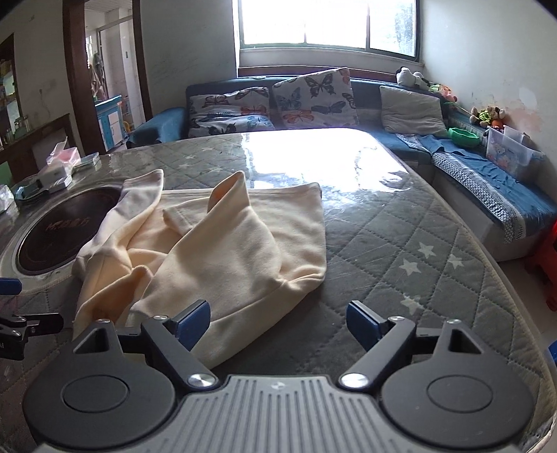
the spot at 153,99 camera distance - 190 cm
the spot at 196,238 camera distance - 23 cm
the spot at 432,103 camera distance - 182 cm
